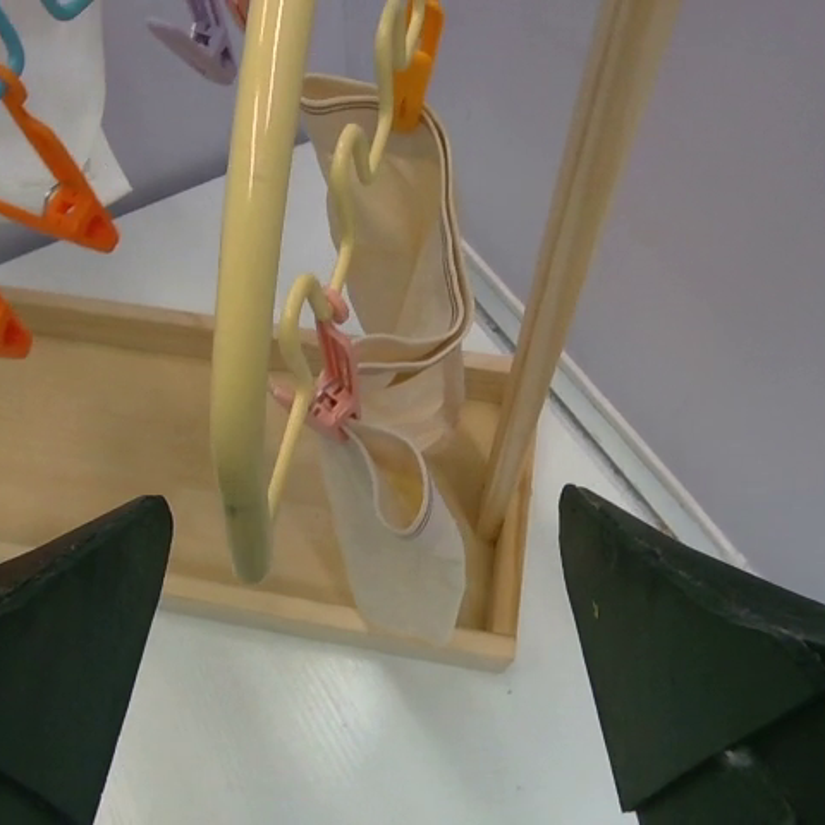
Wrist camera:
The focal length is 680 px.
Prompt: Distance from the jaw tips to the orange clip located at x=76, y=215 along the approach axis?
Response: Roughly 12.6 cm ahead of the tips.

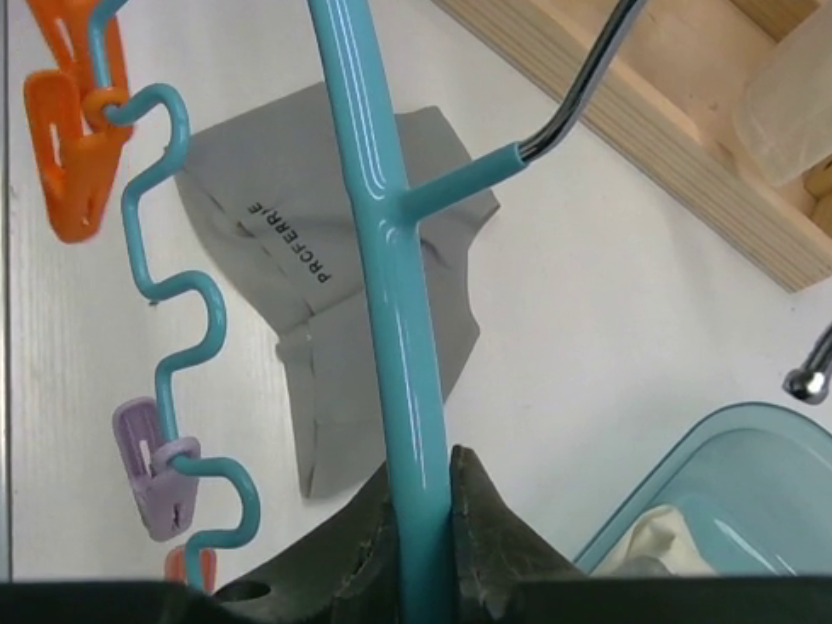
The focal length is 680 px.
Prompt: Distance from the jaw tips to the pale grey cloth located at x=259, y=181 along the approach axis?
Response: Roughly 27.0 cm ahead of the tips.

